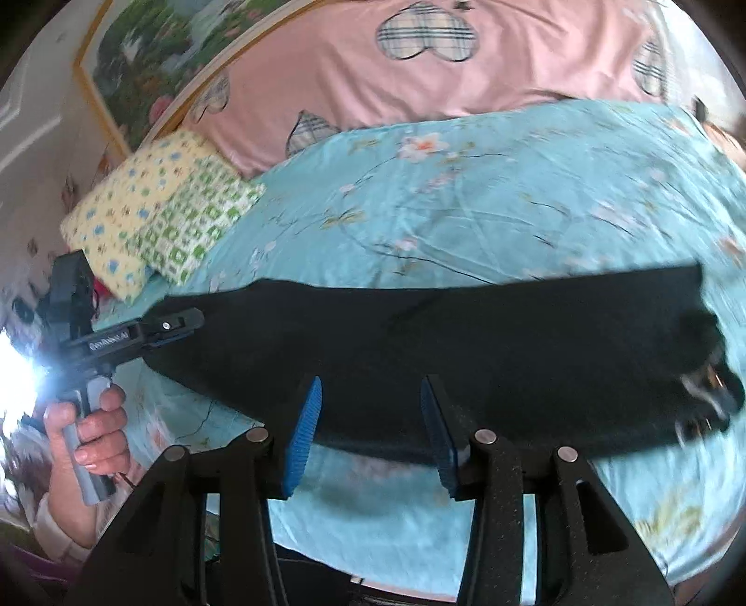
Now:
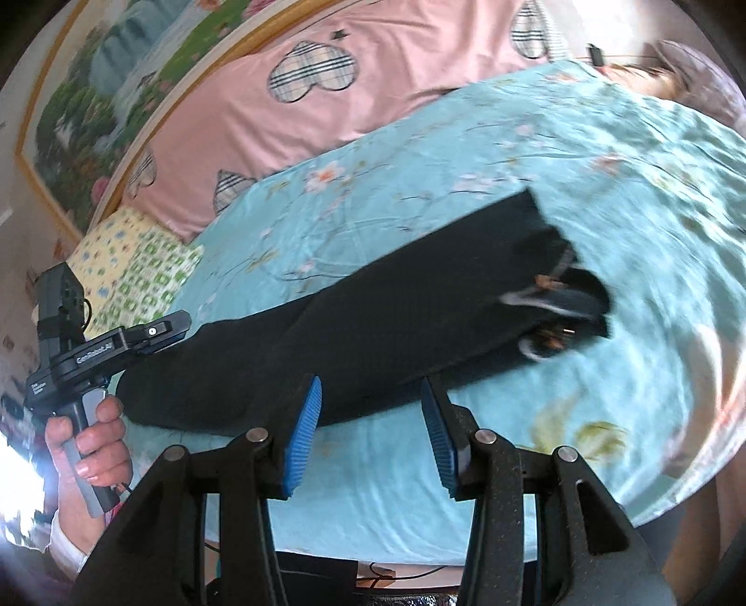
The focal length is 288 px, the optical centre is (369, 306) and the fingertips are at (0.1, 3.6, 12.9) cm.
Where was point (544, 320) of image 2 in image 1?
[702, 412]
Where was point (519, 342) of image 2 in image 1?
[675, 425]
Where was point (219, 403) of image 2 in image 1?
[262, 379]
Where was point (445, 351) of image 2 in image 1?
[620, 419]
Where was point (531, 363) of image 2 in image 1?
[673, 445]
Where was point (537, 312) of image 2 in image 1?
[704, 406]
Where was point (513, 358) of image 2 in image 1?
[665, 438]
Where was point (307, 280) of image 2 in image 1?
[407, 261]
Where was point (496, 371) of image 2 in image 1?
[647, 446]
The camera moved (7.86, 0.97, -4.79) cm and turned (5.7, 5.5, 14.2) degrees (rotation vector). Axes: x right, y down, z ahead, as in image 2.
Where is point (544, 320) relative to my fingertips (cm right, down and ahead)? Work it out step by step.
Same point in image 1: (702, 412)
Lens distortion: too large to triangulate
Depth by eye ≈ 11.0 cm
Right of the camera ≈ 7.7 cm
Down from the camera ≈ 0.6 cm
Offset = (right, down, depth) - fingertips = (7.7, 0.6, 11.0) - (0.1, 3.6, 12.9) = (7.6, -3.0, -1.9) cm
Between the fingers? no
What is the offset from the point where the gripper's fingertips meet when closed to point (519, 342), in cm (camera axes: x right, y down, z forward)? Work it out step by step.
Same point in image 1: (675, 425)
Lens distortion: too large to triangulate
Depth by eye ≈ 11.9 cm
Right of the camera ≈ 6.9 cm
Down from the camera ≈ 1.7 cm
Offset = (right, down, depth) - fingertips = (6.9, 1.7, 11.9) - (0.1, 3.6, 12.9) = (6.8, -1.9, -1.0) cm
Between the fingers? no
